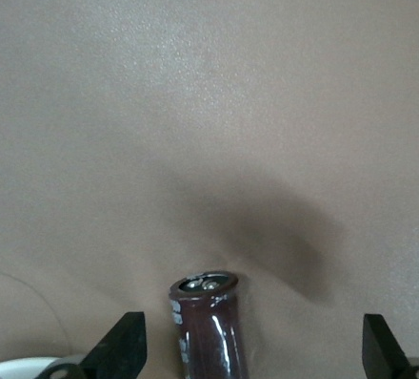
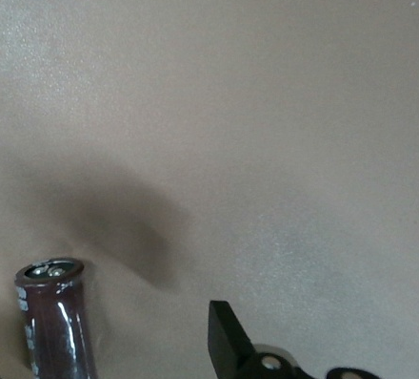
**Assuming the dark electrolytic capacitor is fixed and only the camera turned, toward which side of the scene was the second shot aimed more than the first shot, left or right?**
Right.

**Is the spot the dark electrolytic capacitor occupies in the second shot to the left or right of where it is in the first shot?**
Left.

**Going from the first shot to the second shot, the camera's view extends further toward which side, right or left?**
Right.

